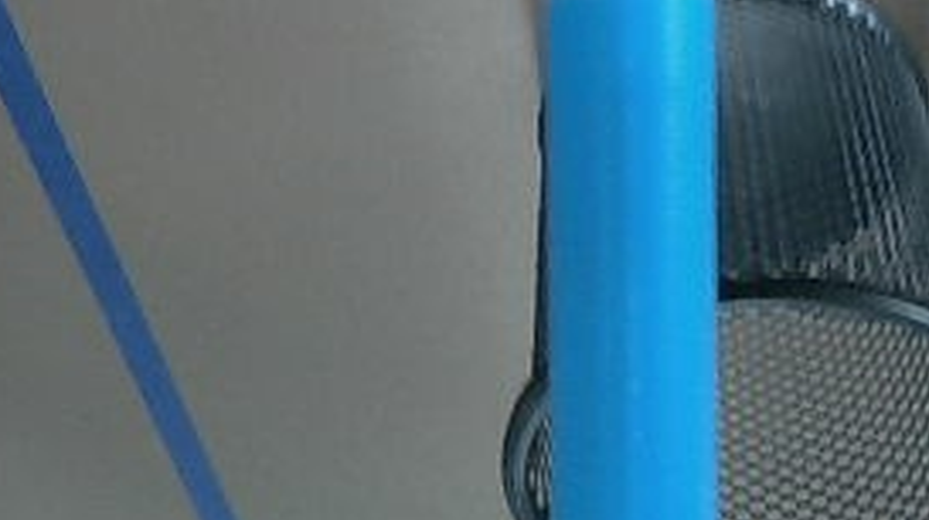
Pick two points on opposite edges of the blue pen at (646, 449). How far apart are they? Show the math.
True size: about 1.3 cm
Endpoints: (553, 451), (713, 449)
Size in the image = sqrt((713 - 553)^2 + (451 - 449)^2) = 160 px
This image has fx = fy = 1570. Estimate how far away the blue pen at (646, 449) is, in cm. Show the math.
Depth = focal length * true size / size in the image = 1570 * 1.3 / 160 = 12.8 cm
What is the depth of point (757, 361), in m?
0.34
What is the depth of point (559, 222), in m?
0.12
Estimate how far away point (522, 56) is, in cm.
32.9
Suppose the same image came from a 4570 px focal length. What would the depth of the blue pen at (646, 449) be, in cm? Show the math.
Depth = focal length * true size / size in the image = 4570 * 1.3 / 160 = 37.1 cm
